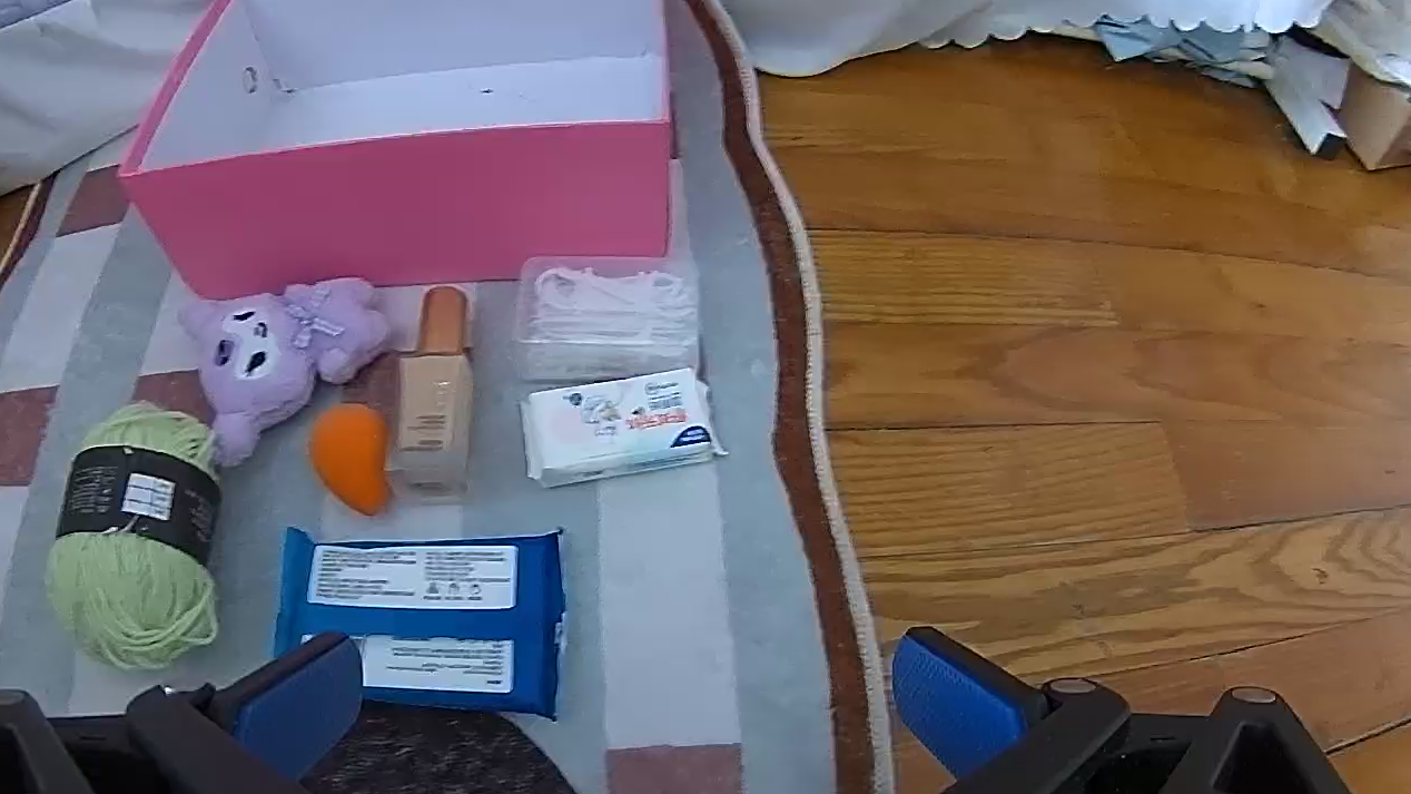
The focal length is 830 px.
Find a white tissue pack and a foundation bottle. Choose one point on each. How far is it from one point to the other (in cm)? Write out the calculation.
White tissue pack: pixel (619, 424), depth ≈ 37.8 cm
Foundation bottle: pixel (435, 391), depth ≈ 37.6 cm
Offset in the image plane ≈ 8.6 cm
Depth offset = 37.8 − 37.6 = 0.2 cm
Distance = √(offset in the image plane² + depth offset²) = √(8.6² + 0.2²) = 8.6 cm
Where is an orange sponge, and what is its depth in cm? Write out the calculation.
Position in the image: (354, 463)
Opposite edges: (348, 402), (350, 508)
Span in the image = √((350 − 348)² + (508 − 402)²) = 106 px
True span ≈ 4.9 cm
Depth = focal length × true span ÷ span in the image = 830 × 4.9 ÷ 106 = 38.4 cm
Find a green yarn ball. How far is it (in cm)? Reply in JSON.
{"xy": [134, 549], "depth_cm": 30.7}
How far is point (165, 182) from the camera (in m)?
0.361
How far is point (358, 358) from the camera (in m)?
0.406
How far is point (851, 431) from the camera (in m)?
0.403
